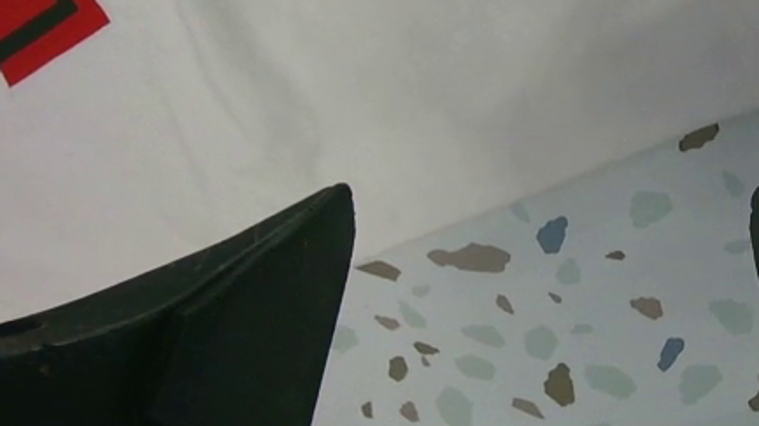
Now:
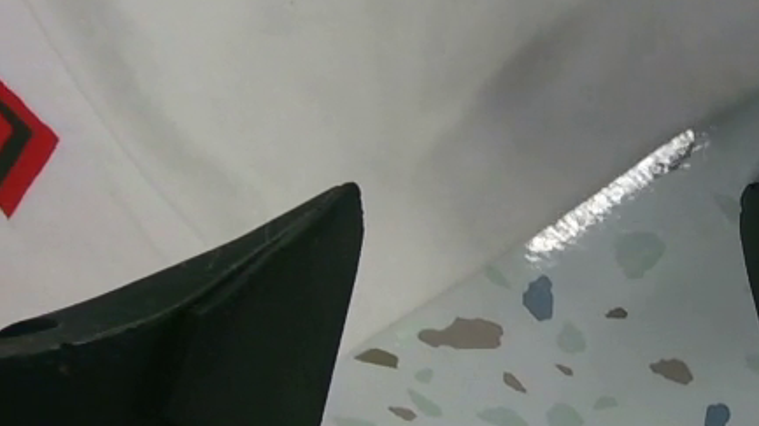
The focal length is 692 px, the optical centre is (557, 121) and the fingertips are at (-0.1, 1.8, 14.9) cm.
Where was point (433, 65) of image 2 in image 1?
[527, 35]
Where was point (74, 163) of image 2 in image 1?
[117, 47]
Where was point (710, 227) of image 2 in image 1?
[713, 196]
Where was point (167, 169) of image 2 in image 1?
[225, 70]
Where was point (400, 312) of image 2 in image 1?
[418, 233]
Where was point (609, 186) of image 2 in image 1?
[641, 153]
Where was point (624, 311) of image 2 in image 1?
[623, 254]
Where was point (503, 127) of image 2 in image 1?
[571, 94]
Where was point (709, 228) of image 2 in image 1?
[712, 197]
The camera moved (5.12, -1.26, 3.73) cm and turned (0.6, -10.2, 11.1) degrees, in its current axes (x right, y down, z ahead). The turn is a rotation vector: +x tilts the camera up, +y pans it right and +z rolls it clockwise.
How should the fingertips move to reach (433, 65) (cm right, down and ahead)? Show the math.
Match in image 1: (527, 35)
Lens distortion: small
Without the rotation = (527, 35) rotated by (-0.6, 10.2, -11.1) degrees = (634, 37)
Shift in x = 634 - 433 = 201 px
Pixels from centre = 634 - 557 = 77 px
Depth = (focal length * move right - pixels from centre * move ahead) / shift = (692 * 5.12 - 77 * 3.73) / 201 = (3543.04 - 287.21) / 201 = 3255.83 / 201 = 16.2 cm
Right of the camera = (x - centre x) * depth / focal length = (433 - 557) * 16.2 / 692 = -2.9 cm
Down from the camera = (y - centre y) * depth / focal length = (65 - 121) * 16.2 / 692 = -1.3 cm
From the fingertips = (right, down, depth) - fingertips = (-2.9, -1.3, 16.2) - (-0.1, 1.8, 14.9) = (-2.8, -3.1, 1.3) cm
Between the fingers? no
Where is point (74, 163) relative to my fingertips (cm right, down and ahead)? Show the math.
Match in image 1: (117, 47)
Lens distortion: small
Without the rotation = (117, 47) rotated by (-0.6, 10.2, -11.1) degrees = (269, 128)
Shift in x = 269 - 74 = 195 px
Pixels from centre = 269 - 557 = -288 px
Depth = (focal length * move right - pixels from centre * move ahead) / shift = (692 * 5.12 - (-288) * 3.73) / 195 = (3543.04 - (-1074.24)) / 195 = 4617.28 / 195 = 23.7 cm
Right of the camera ≈ -16.8 cm
Down from the camera ≈ 1.5 cm
From the fingertips = (right, down, depth) - fingertips = (-16.8, 1.5, 23.7) - (-0.1, 1.8, 14.9) = (-16.7, -0.3, 8.8) cm
Between the fingers? no
